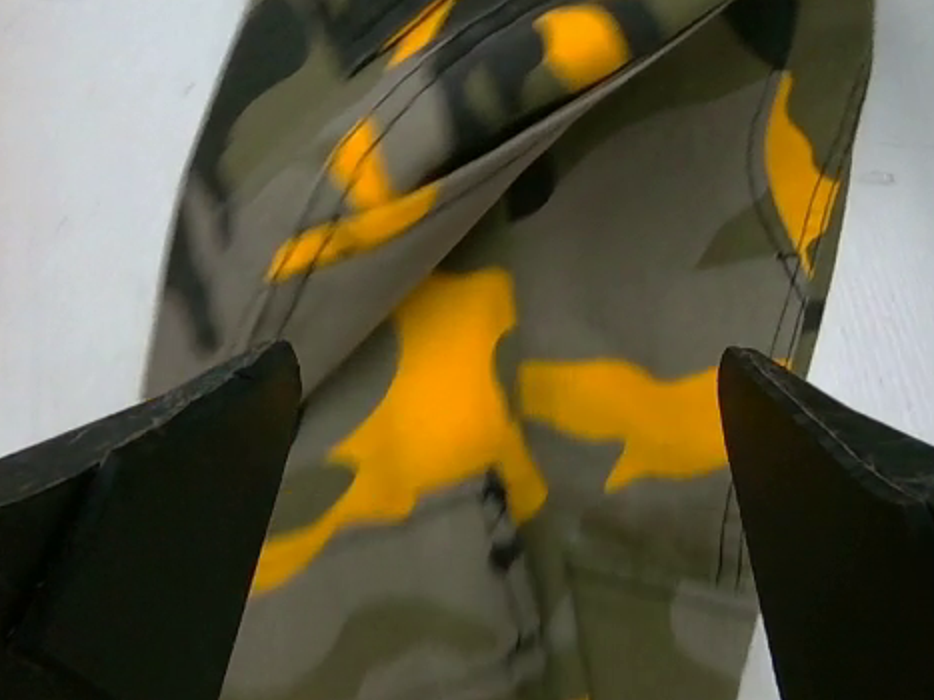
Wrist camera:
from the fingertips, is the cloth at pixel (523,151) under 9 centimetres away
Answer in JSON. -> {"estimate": true}
